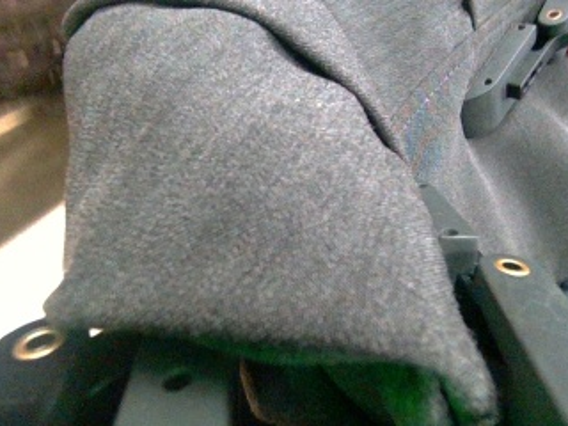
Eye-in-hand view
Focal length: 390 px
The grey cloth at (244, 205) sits 5.8 centimetres from the camera.
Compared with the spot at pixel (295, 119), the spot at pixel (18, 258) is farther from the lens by 5.3 centimetres.
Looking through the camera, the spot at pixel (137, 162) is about 6.4 centimetres away.
